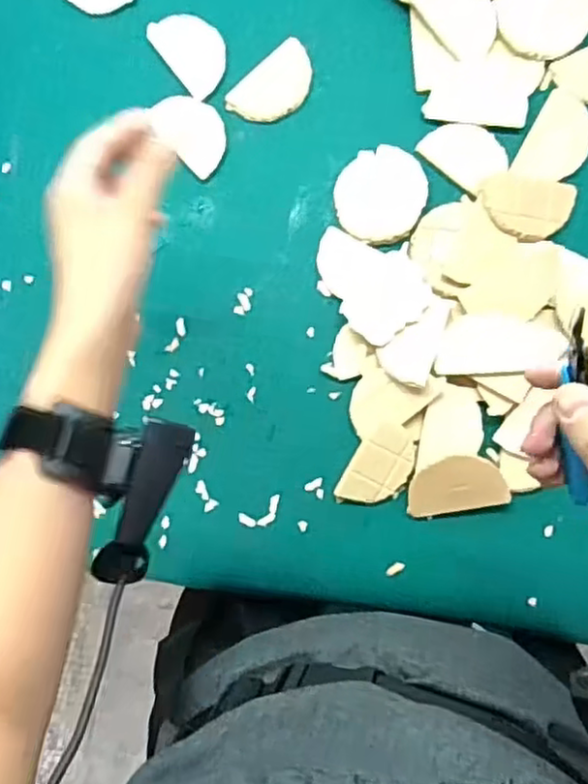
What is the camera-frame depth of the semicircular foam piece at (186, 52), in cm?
52.8
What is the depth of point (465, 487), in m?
0.488
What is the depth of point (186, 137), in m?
0.521
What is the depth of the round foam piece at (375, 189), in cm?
50.7
